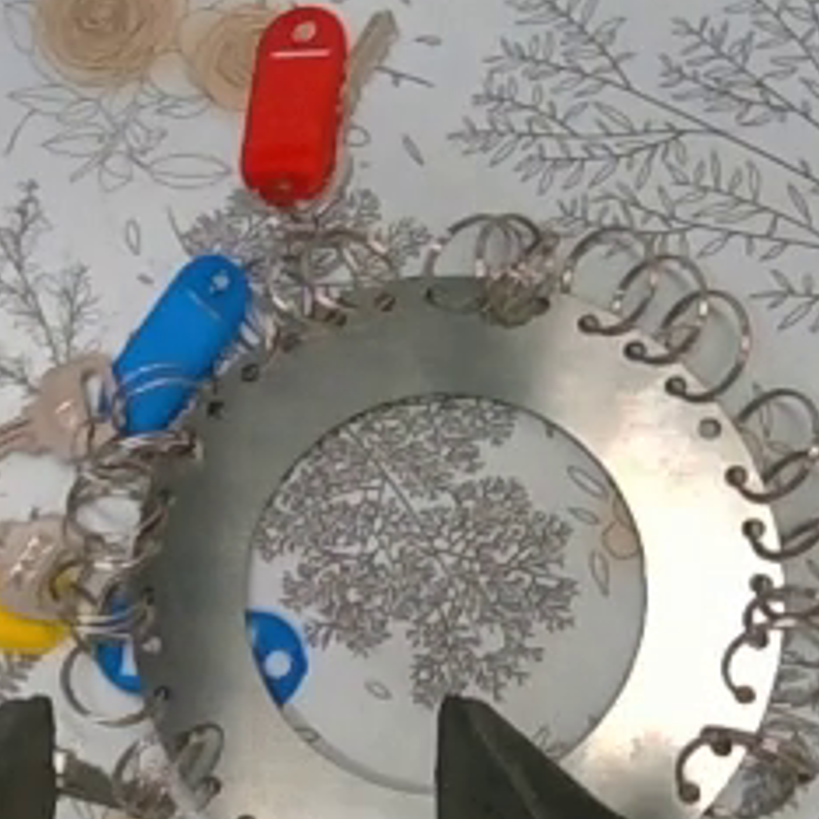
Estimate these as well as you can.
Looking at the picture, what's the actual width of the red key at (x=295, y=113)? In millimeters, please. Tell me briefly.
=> For the red key at (x=295, y=113), the width is 22 millimeters.
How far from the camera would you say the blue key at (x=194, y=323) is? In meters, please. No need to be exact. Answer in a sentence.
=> Along the camera's viewing axis, the blue key at (x=194, y=323) is 0.31 meters out.
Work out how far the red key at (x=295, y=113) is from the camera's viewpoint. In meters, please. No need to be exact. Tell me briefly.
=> The red key at (x=295, y=113) sits 0.31 meters from the camera.
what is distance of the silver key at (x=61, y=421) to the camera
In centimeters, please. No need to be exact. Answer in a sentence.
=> The silver key at (x=61, y=421) is at a depth of 33 centimeters.
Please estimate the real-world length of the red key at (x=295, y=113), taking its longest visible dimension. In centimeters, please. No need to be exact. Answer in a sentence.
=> The longest side of the red key at (x=295, y=113) is approximately 5 centimeters.
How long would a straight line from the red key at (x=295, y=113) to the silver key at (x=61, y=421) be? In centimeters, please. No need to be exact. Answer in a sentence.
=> A straight line from the red key at (x=295, y=113) to the silver key at (x=61, y=421) would be 9 centimeters long.
